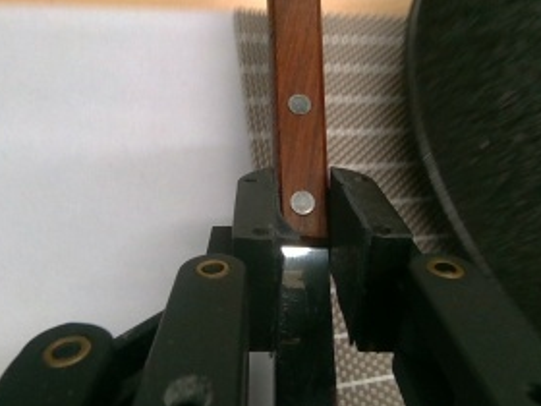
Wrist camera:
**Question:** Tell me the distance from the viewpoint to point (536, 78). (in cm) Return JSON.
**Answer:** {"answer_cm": 15.4}

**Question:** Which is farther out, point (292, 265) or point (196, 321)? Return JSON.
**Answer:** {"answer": "point (292, 265)"}

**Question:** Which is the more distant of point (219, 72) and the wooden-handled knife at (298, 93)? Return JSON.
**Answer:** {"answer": "point (219, 72)"}

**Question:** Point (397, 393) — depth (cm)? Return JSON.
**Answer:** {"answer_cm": 11.8}

